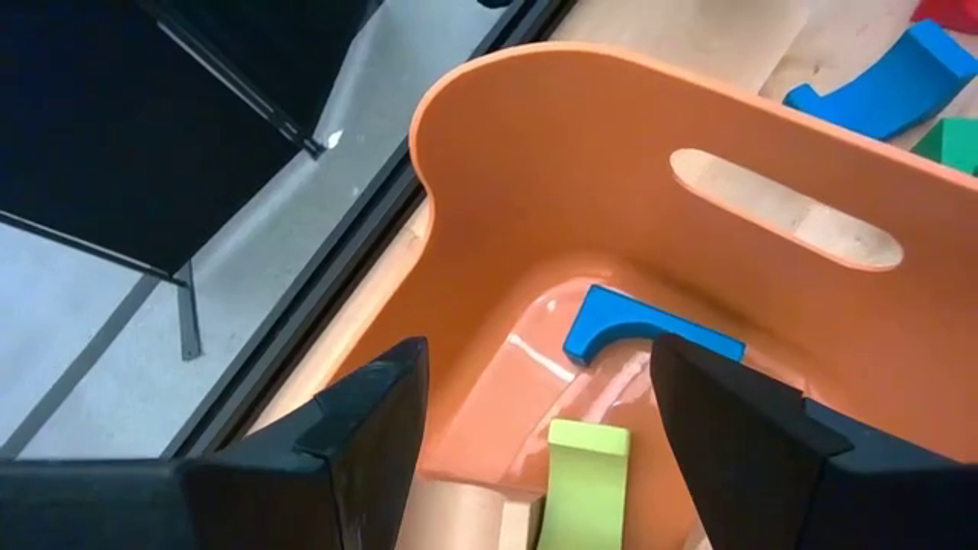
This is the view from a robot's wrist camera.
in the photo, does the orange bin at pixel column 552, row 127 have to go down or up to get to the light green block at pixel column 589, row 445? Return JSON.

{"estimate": "down"}

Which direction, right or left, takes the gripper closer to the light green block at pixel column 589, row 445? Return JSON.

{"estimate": "right"}

